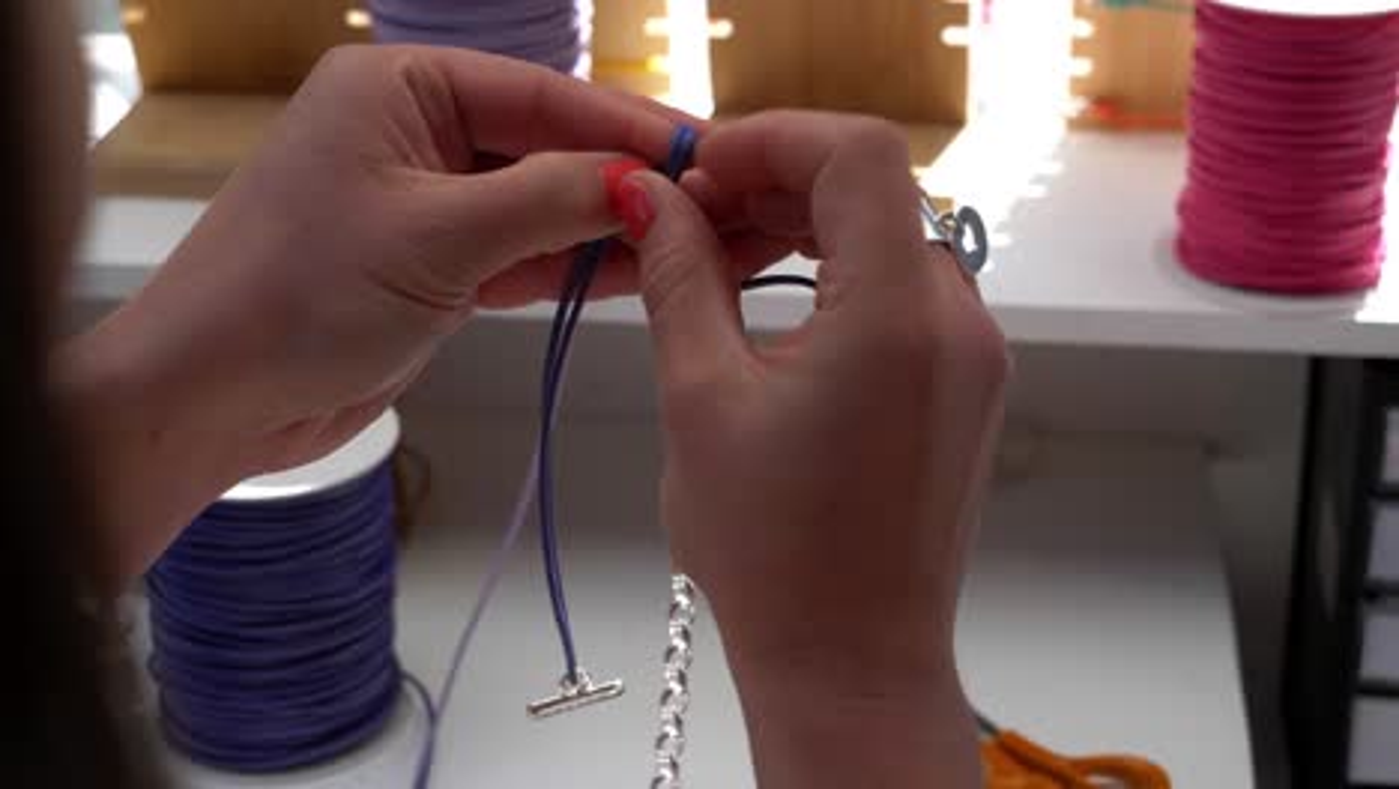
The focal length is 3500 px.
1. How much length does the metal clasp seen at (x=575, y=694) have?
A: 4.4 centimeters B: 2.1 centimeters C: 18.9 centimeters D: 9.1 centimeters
B
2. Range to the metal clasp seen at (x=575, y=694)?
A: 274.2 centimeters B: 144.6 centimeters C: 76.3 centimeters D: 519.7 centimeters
C
